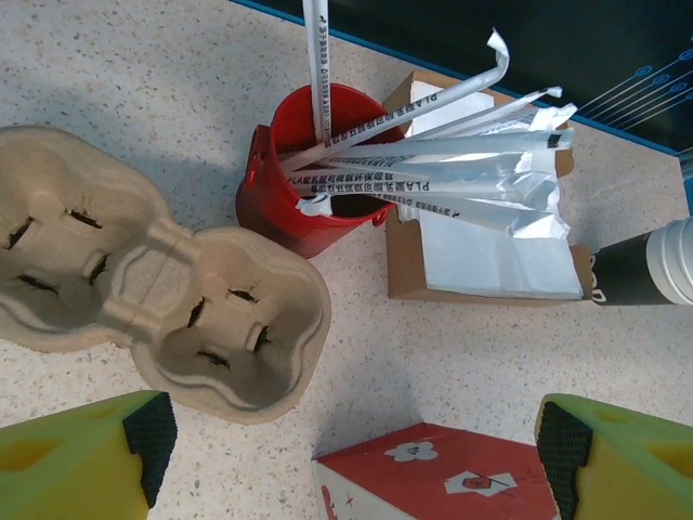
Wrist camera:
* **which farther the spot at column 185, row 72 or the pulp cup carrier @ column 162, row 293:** The spot at column 185, row 72
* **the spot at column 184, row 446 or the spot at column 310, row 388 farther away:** The spot at column 310, row 388
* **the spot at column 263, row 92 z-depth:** 37.8cm
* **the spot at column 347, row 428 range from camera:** 34.5cm
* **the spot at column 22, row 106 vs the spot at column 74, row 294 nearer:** The spot at column 74, row 294
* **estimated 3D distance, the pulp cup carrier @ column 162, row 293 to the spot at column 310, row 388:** 15.6cm
